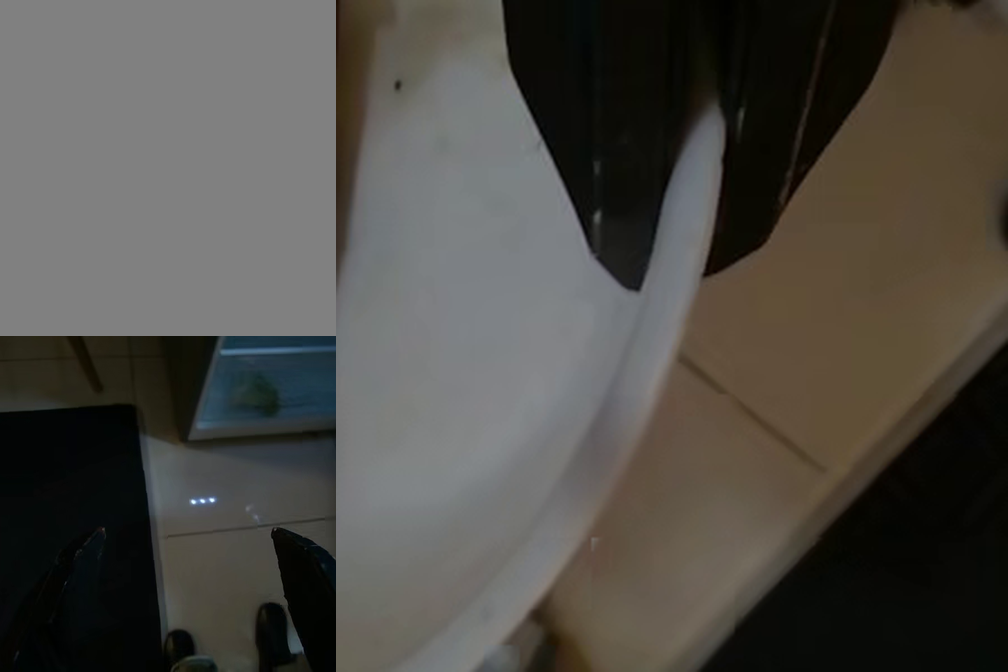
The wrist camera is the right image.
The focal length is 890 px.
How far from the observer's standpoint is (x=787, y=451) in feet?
2.402

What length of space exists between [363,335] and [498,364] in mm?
29

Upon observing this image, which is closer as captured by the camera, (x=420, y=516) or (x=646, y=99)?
(x=646, y=99)

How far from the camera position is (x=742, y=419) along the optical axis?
2.390ft

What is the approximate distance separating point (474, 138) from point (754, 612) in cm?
69.3

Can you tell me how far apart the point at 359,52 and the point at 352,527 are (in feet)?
0.249

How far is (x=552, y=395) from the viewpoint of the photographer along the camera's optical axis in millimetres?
116

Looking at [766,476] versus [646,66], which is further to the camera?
[766,476]

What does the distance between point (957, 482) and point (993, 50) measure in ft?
1.077

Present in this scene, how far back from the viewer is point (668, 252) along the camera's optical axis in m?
0.079

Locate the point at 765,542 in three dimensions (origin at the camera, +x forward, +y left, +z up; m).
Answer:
(0.749, -0.077, -0.175)

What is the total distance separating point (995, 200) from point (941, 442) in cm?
19.1

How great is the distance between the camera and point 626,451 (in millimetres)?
80

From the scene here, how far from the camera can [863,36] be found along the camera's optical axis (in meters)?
0.075

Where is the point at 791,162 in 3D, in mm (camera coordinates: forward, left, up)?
(82, -11, 16)

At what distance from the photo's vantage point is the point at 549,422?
0.115 metres

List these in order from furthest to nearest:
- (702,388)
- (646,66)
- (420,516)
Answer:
1. (702,388)
2. (420,516)
3. (646,66)

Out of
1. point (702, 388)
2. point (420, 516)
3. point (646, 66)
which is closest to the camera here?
point (646, 66)

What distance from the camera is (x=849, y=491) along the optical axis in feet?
2.414

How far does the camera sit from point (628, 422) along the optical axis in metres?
0.080

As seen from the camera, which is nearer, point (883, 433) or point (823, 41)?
point (823, 41)

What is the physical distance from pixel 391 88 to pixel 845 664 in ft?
2.396

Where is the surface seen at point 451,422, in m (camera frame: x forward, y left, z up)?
(0.127, 0.032, -0.013)
